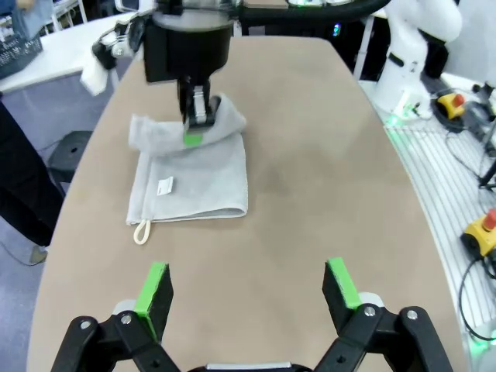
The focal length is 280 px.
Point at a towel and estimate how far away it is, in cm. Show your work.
Position in the image: (183, 182)
Edge pixels: (134, 180), (244, 154)
Apparent span = √((244 − 134)² + (180 − 154)²) = 113 px
Actual span ≈ 18.8 cm
Depth = focal length × actual span / apparent span = 280 × 18.8 / 113 = 46.6 cm
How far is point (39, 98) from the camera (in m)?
2.251
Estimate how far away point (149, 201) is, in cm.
40.9
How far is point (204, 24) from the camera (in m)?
0.207
